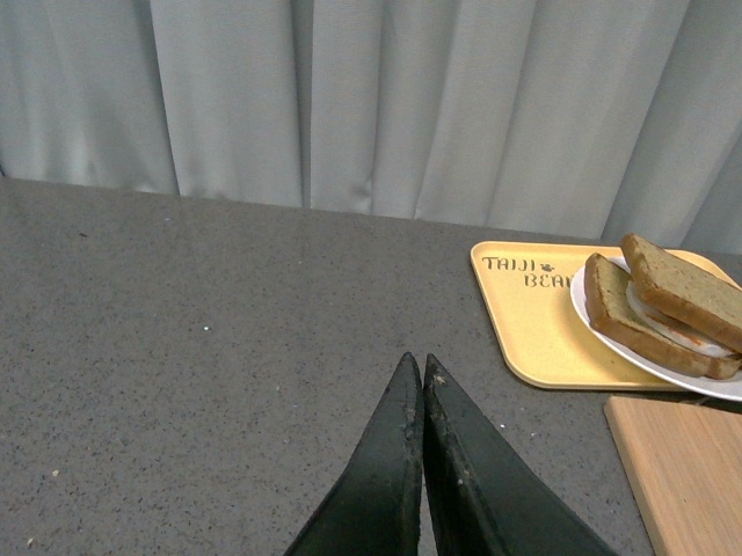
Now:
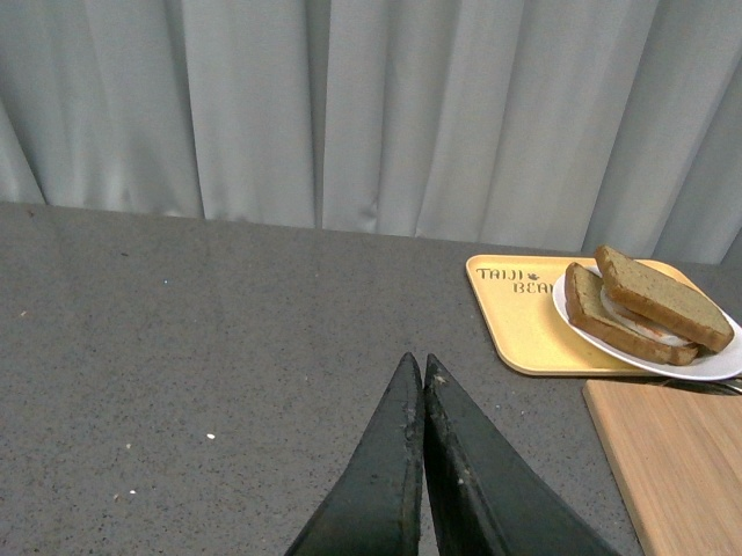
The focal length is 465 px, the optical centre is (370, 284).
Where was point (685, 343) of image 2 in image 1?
[728, 354]
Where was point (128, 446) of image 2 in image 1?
[52, 474]
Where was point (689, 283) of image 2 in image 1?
[729, 279]
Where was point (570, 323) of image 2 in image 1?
[592, 327]
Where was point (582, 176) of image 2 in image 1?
[607, 154]
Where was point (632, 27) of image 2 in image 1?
out of view
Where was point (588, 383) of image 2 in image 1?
[611, 401]
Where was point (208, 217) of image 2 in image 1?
[183, 193]
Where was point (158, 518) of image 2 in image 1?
out of view
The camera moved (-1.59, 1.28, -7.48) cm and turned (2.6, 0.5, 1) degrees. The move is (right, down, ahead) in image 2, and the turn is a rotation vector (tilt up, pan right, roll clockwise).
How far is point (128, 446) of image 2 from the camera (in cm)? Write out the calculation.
Same point in image 1: (52, 474)
Lens distortion: small
With the camera's turn undone = (52, 474) rotated by (-2.6, -0.5, -1) degrees = (43, 506)
Disparity in x = 43 − 128 = -85 px
Pixels from centre = 43 − 370 = -327 px
Depth = (focal length × move right − pixels from centre × move ahead) / disparity = (465 × (-1.59) − (-327) × (-7.48)) / (-85) = (-739.35 − 2445.96) / (-85) = -3185.31 / (-85) = 37.5 cm
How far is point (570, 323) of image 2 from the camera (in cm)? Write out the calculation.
Same point in image 1: (592, 327)
Lens distortion: small
With the camera's turn undone = (592, 327) rotated by (-2.6, -0.5, -1) degrees = (589, 344)
Disparity in y = 344 − 323 = 21 px
Pixels from centre = 344 − 284 = 60 px
Depth = (focal length × move down − pixels from centre × move ahead) / disparity = (465 × 1.28 − 60 × (-7.48)) / 21 = (595.2 − (-448.8)) / 21 = 1044 / 21 = 49.7 cm
